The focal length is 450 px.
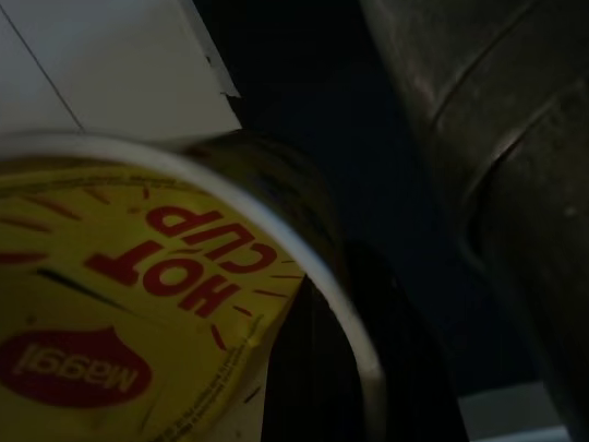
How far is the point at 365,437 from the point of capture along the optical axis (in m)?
0.07

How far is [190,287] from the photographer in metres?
0.12

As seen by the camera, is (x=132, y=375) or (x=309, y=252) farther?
(x=132, y=375)

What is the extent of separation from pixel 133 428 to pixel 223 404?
0.02m

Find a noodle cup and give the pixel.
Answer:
(109,313)

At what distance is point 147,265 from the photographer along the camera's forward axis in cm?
11.3

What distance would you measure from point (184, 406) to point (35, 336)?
0.04 metres

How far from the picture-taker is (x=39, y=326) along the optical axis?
0.346 ft

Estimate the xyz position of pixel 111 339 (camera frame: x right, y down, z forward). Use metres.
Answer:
(-0.046, 0.030, 0.114)

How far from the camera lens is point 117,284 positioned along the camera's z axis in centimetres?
11.2

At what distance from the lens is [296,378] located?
0.07m

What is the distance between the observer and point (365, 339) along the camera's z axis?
65 mm

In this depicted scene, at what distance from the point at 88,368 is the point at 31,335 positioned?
0.01 meters

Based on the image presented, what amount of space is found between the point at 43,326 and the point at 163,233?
35 mm

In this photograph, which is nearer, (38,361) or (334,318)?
(334,318)

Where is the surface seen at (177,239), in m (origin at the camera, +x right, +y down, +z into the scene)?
(-0.029, 0.004, 0.111)

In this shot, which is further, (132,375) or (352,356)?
(132,375)

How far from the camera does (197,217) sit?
109 millimetres
